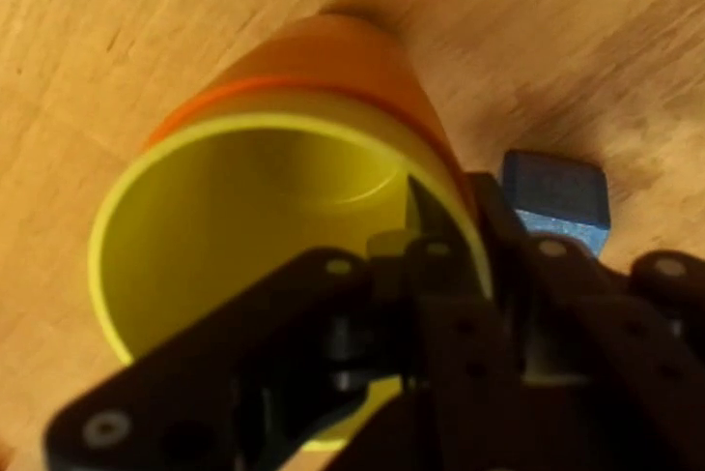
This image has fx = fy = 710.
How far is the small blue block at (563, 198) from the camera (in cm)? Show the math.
Real span ≈ 3.6 cm
Opposite edges: (500, 175), (610, 216)
Span in pixels = √((610 − 500)² + (216 − 175)²) = 117 px
Depth = focal length × real span / span in pixels = 710 × 3.6 / 117 = 21.8 cm
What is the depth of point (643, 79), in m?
0.216
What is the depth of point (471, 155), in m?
0.248
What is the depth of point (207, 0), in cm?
23.8
